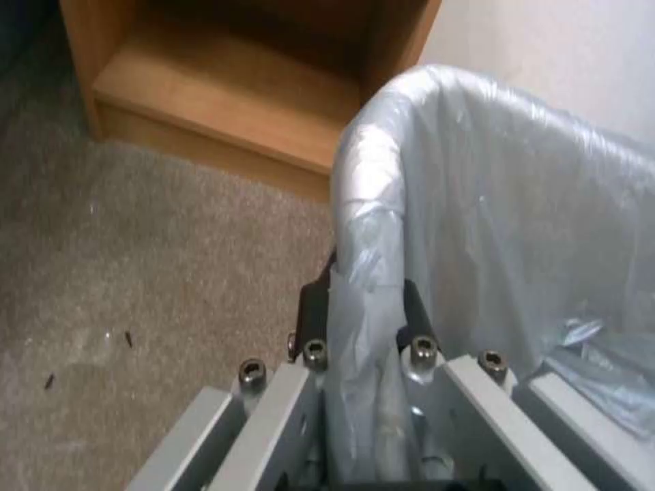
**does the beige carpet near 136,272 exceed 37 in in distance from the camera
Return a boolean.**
False

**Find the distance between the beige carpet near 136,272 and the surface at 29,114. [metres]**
0.236

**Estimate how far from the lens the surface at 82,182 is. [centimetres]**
43.2

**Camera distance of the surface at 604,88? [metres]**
0.768

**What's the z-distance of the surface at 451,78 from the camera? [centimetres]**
15.3

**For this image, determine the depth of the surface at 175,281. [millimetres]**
421

